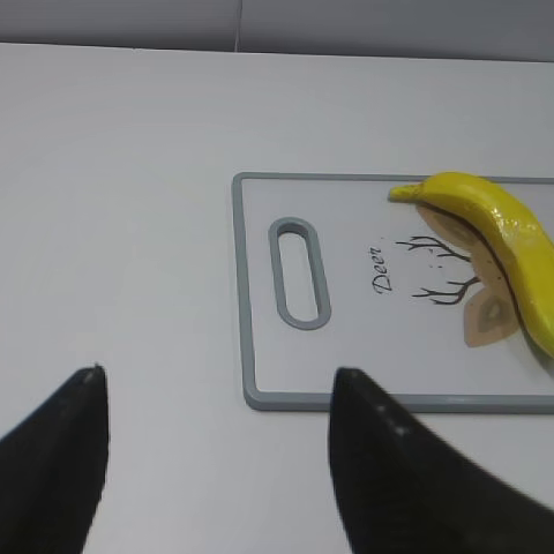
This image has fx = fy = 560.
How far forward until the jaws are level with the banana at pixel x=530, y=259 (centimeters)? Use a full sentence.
Moving straight along its axis, the tool tip reaches the level of the banana at pixel x=530, y=259 after 29.3 centimeters.
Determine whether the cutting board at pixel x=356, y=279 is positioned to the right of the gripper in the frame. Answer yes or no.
yes
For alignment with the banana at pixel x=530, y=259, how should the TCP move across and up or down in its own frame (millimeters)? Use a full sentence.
Aligning the claw with the banana at pixel x=530, y=259 in the gripper's own frame takes 232 millimeters to the right and 74 millimeters down.
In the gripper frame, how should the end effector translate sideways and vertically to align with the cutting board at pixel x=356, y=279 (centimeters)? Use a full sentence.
The sideways and vertical offset from the gripper's axis to the cutting board at pixel x=356, y=279 is 11.1 centimeters to the right and 9.6 centimeters down.
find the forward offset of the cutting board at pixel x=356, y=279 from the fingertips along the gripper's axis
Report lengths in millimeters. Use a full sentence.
The forward offset of the cutting board at pixel x=356, y=279 from the gripper's fingertips along the gripper's axis is 307 millimeters.
